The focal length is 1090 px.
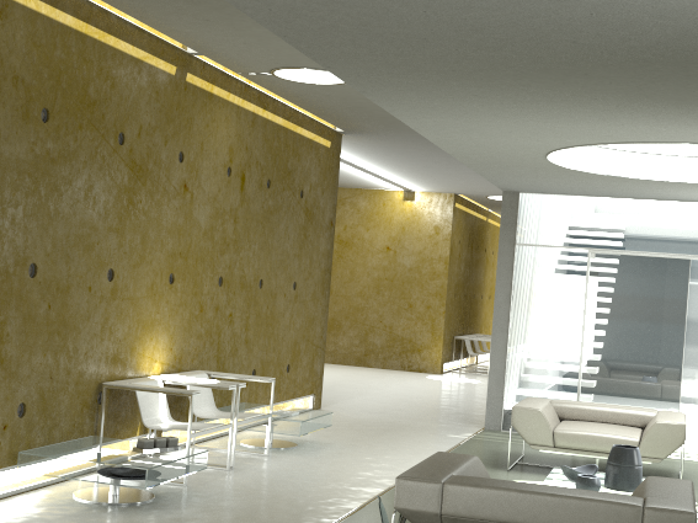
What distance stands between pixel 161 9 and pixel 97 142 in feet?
3.38

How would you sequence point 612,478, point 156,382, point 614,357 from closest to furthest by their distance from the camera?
point 612,478, point 156,382, point 614,357

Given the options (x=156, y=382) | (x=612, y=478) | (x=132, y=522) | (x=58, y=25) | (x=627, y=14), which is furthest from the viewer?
(x=156, y=382)

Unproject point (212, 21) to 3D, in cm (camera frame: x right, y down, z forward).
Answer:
(-96, -170, 781)

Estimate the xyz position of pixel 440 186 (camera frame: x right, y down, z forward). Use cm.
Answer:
(157, -129, 1869)

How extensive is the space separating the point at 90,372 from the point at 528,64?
4.05 metres

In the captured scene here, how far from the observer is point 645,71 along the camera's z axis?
5.45m

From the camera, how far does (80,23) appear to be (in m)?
7.45

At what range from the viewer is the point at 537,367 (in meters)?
12.1

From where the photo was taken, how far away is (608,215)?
11.9 meters

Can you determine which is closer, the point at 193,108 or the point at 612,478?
the point at 612,478

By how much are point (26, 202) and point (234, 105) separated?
3344mm

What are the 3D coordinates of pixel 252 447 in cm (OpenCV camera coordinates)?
(-85, 166, 975)

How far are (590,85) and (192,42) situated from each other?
148 inches

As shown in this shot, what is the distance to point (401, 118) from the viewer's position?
7637 millimetres

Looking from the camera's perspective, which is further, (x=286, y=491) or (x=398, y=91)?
(x=286, y=491)

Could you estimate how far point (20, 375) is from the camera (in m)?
7.04

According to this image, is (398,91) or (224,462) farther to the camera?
(224,462)

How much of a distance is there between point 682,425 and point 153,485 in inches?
180

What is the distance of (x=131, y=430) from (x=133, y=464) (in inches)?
68.1

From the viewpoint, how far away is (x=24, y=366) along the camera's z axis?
7.07 meters

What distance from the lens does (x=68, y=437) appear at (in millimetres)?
7643

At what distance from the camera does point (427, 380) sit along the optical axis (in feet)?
59.6
